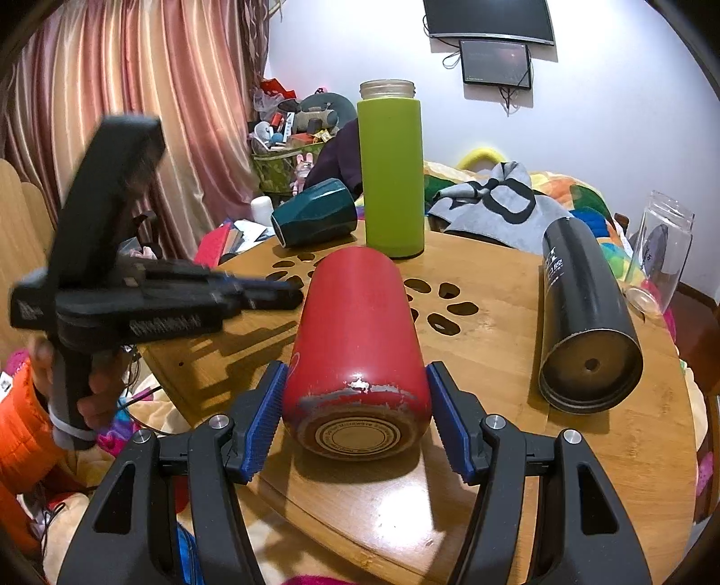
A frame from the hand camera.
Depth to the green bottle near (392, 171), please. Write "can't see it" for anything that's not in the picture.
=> ~23.9 centimetres
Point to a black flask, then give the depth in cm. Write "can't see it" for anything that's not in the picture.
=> (585, 306), 10.9 centimetres
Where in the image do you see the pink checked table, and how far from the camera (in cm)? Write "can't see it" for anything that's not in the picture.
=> can't see it
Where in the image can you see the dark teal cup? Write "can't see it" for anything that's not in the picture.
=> (315, 216)
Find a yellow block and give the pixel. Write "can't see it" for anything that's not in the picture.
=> can't see it
